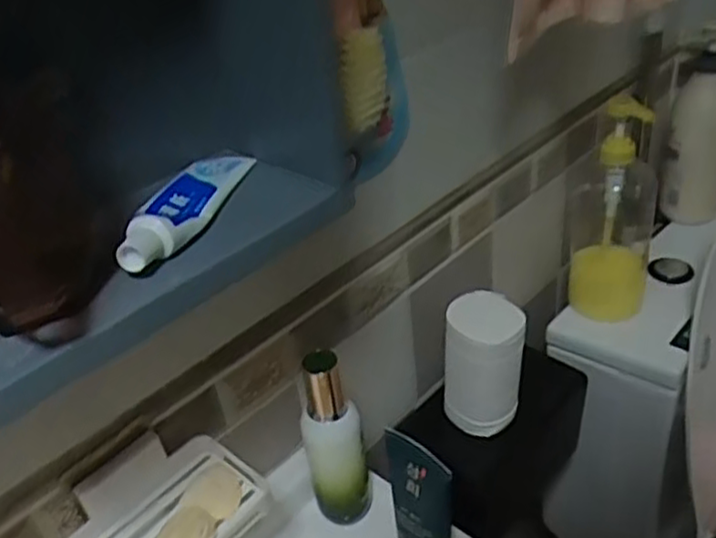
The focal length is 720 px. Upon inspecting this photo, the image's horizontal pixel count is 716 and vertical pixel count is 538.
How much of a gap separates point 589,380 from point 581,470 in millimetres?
154

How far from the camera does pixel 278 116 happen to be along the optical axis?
0.434 meters

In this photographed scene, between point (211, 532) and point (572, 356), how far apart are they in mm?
519

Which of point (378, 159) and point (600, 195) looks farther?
point (600, 195)

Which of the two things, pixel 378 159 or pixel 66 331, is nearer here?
pixel 66 331

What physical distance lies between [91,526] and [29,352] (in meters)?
0.233

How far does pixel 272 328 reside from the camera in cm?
59.4

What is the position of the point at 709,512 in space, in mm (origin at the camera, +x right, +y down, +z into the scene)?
(549, 381, 1125)

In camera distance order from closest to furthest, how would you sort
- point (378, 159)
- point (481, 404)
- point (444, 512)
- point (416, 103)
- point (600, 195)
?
1. point (444, 512)
2. point (378, 159)
3. point (481, 404)
4. point (600, 195)
5. point (416, 103)

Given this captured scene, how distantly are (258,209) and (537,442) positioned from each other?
640 millimetres

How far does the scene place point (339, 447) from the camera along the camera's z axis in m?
0.564

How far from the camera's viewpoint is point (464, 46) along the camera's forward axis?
737 mm

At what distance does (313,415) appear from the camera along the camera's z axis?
1.801 feet

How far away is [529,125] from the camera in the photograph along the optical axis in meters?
0.920

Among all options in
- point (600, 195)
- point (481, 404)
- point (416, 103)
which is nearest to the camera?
point (481, 404)

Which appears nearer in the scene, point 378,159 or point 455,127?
point 378,159

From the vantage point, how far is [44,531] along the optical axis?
478 mm

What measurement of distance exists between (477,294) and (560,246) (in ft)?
0.826

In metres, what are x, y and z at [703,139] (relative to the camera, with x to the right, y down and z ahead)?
(0.484, -0.182, 1.008)

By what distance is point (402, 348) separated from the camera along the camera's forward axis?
761 millimetres

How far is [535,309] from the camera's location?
39.52 inches

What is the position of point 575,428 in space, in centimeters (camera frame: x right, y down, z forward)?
(26.8, 19.6, 89.0)

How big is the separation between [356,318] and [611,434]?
1.390ft
